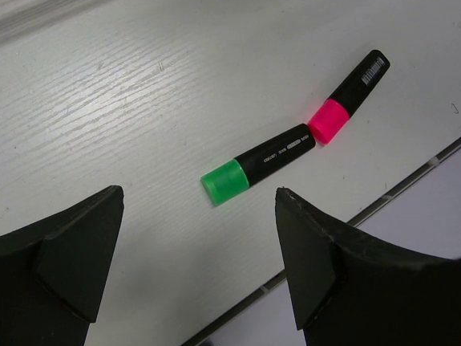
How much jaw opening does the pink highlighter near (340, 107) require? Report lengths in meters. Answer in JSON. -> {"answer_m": 0.026}
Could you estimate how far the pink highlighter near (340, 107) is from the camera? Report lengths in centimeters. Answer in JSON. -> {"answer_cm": 27.7}
